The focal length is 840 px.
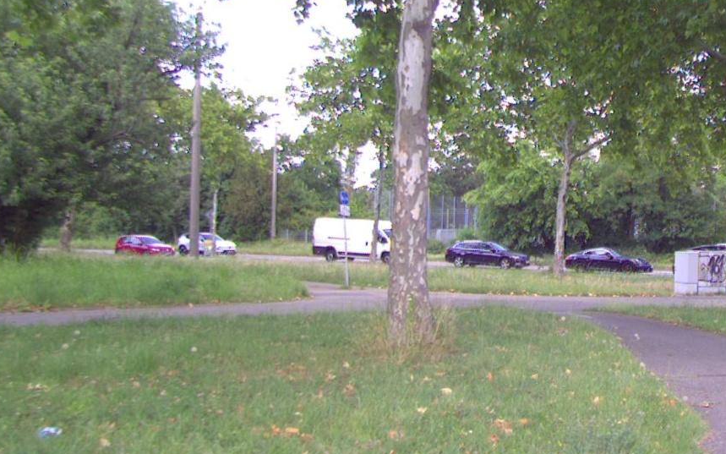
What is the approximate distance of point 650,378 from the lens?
294 inches

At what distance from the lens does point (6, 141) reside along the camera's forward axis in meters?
21.0

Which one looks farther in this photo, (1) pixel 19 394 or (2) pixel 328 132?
(2) pixel 328 132

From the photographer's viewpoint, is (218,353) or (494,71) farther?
(494,71)

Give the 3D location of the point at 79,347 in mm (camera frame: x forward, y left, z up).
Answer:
(9270, 2881, -1216)

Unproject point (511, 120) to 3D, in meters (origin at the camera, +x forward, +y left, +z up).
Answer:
(31.06, -5.60, 3.85)

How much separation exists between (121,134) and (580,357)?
56.6 feet

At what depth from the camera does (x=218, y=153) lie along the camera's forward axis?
45.9 metres

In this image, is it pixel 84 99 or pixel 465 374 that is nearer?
pixel 465 374

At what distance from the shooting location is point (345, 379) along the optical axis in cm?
731

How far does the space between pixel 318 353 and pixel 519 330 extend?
459 cm

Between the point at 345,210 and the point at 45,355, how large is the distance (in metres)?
16.8

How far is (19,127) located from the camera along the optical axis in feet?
72.6

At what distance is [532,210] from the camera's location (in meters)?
59.3

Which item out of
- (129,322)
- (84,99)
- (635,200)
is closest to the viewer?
(129,322)

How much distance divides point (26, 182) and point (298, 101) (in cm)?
2044

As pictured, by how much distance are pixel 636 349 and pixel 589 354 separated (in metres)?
1.64

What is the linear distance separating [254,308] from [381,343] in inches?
349

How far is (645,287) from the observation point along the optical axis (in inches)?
1046

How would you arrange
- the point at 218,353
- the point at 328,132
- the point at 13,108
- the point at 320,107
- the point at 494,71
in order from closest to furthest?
1. the point at 218,353
2. the point at 494,71
3. the point at 13,108
4. the point at 328,132
5. the point at 320,107

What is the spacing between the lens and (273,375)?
752 cm

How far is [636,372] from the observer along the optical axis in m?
7.87

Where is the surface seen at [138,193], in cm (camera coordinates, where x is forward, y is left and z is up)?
(2421, 600, 86)
